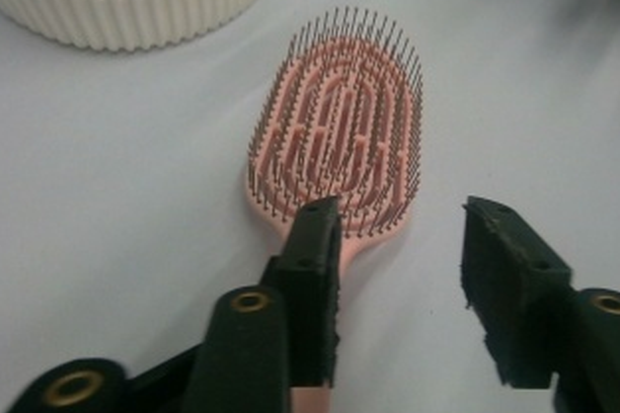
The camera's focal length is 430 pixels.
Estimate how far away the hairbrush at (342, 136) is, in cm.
20.7
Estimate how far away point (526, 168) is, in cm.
22.3
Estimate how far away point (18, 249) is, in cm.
15.4
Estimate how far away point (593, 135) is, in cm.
24.8
